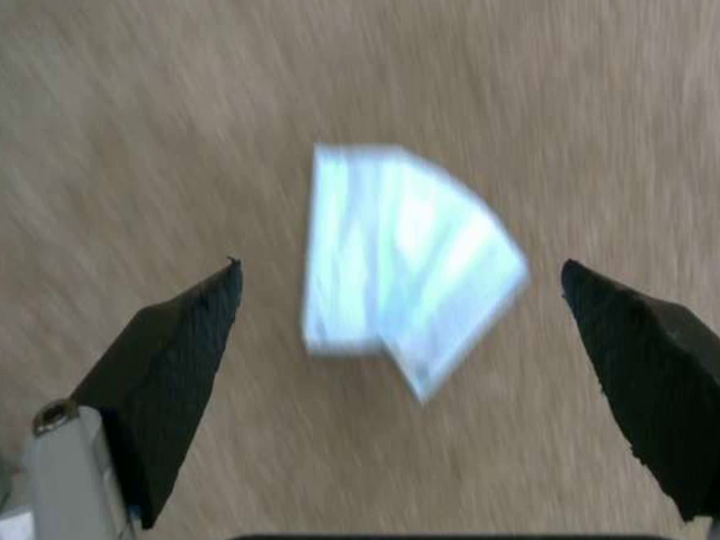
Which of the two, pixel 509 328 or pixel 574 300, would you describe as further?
pixel 509 328

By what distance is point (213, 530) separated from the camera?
24.6 cm

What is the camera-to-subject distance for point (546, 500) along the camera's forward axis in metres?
0.234

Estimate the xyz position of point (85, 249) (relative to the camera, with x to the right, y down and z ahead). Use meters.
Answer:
(-0.182, -0.010, 0.266)

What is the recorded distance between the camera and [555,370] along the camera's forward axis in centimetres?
23.9

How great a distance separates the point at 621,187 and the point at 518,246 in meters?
0.073

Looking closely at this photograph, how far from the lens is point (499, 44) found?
0.848 feet

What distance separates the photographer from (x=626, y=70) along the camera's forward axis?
25.1 cm

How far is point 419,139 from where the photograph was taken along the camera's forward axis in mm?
257

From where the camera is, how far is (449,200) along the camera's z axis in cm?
23.8

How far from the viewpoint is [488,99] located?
256 mm

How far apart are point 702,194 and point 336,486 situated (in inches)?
10.65

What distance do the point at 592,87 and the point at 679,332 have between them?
213mm

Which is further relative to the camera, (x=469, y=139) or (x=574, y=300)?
(x=469, y=139)

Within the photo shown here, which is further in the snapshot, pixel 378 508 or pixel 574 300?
pixel 378 508

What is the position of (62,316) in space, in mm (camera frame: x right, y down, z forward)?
(-196, 23, 263)

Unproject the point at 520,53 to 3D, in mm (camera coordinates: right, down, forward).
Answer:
(106, -107, 257)

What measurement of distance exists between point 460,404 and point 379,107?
15.3 cm

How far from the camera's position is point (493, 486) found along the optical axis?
236 mm

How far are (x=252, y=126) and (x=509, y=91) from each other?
0.170 m

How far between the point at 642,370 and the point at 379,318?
0.163 metres
